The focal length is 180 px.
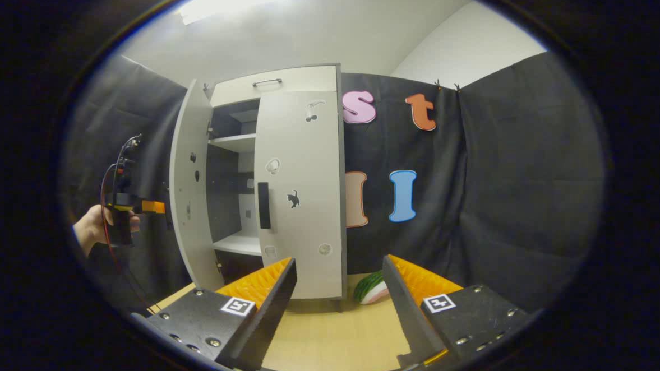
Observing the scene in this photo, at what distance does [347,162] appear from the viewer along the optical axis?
3.036ft

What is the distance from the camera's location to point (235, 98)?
1.838ft

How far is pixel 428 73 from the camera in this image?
4.228ft

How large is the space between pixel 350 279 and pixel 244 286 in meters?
1.003

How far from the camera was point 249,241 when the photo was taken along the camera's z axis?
703 mm

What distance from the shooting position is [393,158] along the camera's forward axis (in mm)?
929

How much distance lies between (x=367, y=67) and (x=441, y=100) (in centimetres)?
183.6

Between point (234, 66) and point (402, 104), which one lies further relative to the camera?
point (234, 66)

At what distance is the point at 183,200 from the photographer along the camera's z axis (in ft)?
1.372

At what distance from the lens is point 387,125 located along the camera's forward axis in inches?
36.21

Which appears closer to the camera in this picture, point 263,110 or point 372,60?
point 263,110

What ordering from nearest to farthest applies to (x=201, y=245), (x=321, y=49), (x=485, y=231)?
(x=201, y=245) < (x=485, y=231) < (x=321, y=49)

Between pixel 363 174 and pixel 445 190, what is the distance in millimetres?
516

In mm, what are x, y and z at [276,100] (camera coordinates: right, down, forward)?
(-189, -335, 538)

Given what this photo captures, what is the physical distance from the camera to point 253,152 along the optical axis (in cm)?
84.5

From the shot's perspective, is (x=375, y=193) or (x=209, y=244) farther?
(x=375, y=193)

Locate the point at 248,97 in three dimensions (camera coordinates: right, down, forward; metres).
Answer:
(-0.318, -0.380, 0.562)

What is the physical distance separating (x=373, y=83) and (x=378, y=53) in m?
1.619

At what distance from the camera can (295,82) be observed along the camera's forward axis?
56.8cm

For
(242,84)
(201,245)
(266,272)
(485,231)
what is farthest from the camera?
(485,231)

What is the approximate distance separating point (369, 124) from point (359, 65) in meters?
2.010

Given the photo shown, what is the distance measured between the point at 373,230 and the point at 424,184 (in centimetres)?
42.4

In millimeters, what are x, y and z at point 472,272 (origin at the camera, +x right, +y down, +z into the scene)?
(872, 610, 718)
